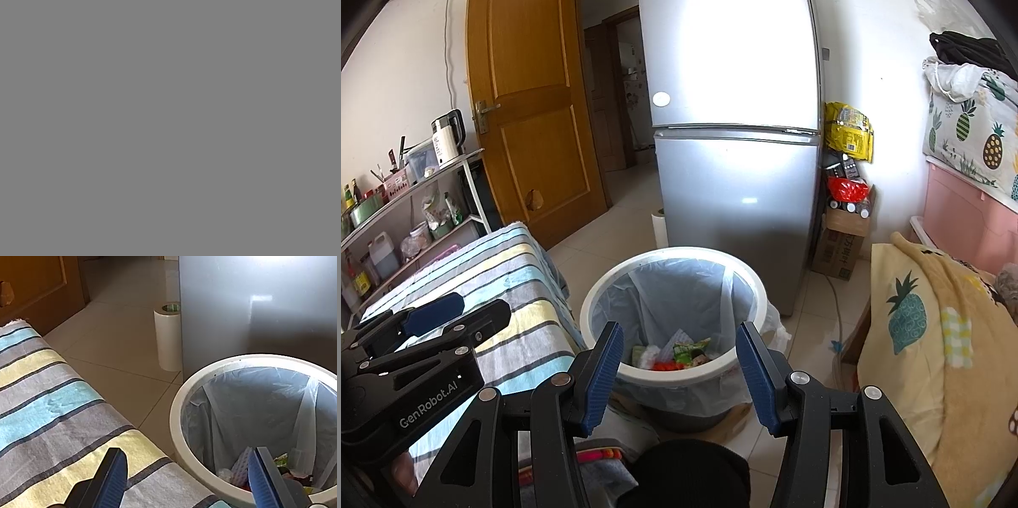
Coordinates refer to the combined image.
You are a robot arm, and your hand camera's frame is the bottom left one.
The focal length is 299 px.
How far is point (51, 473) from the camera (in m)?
0.22
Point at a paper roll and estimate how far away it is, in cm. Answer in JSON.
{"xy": [169, 338], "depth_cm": 109.7}
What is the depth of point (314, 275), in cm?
63.0
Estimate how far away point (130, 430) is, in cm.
26.3
